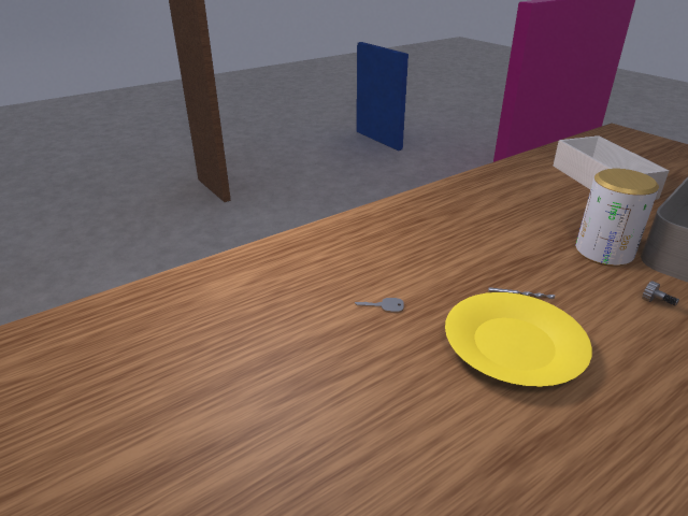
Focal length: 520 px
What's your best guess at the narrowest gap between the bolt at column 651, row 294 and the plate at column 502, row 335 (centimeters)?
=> 11.3
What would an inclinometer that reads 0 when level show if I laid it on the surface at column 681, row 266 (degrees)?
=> 90
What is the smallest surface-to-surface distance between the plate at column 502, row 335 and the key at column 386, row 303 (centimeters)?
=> 5.5
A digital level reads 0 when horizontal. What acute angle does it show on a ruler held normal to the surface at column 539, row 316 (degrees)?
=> 67
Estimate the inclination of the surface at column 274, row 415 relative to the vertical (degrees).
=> 90
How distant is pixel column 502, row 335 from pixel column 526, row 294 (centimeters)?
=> 9.1
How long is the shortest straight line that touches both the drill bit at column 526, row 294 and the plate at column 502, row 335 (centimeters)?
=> 2.1
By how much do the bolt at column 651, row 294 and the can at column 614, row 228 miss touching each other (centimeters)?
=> 5.8
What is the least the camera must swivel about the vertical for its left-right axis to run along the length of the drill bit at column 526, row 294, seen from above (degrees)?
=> 12
